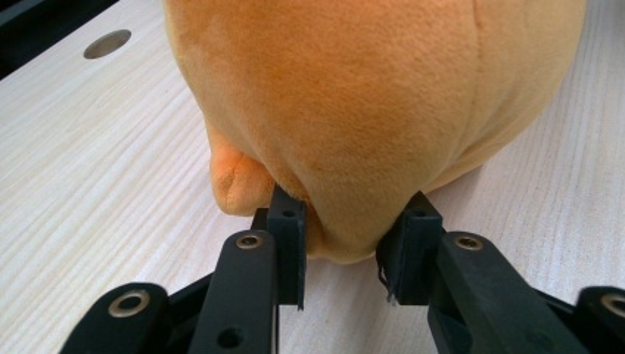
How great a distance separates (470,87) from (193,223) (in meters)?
0.133

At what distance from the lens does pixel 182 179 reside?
0.176m

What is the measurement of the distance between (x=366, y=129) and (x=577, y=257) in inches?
3.75

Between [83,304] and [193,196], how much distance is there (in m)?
0.067

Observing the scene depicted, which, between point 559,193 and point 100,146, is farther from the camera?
point 100,146

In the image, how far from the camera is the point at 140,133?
8.25 inches

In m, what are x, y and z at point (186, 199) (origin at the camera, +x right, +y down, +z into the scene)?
(-0.065, 0.012, 0.166)

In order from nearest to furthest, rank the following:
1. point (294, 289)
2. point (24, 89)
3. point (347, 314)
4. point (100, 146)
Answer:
point (294, 289)
point (347, 314)
point (100, 146)
point (24, 89)

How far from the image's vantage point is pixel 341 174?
72 millimetres

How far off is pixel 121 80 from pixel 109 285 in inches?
7.23

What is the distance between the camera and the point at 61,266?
15.7 cm

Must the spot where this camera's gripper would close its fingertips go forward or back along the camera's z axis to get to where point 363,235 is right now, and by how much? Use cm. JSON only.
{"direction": "back", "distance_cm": 2.7}

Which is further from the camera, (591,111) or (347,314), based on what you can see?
(591,111)

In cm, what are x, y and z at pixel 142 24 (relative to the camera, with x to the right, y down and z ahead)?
(-17.4, -15.6, 32.4)

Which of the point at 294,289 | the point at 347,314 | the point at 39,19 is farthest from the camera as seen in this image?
the point at 39,19

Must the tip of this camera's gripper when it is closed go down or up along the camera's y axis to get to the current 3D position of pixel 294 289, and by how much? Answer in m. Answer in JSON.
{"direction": "down", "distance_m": 0.021}

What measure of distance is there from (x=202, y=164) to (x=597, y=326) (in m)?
0.170

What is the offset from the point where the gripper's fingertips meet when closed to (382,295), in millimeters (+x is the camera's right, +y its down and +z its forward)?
(16, 36, 3)

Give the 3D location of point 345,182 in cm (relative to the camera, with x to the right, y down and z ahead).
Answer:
(0.8, 0.1, 7.3)

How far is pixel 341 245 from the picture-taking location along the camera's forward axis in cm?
9.0

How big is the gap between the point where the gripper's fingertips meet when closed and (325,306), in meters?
0.041

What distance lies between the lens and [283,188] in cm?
8.6

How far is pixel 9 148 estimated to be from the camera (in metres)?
0.235

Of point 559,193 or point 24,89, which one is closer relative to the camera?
point 559,193

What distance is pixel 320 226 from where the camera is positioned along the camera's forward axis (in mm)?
87

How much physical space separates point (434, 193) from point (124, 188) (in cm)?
16.5

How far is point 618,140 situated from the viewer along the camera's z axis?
0.434 feet
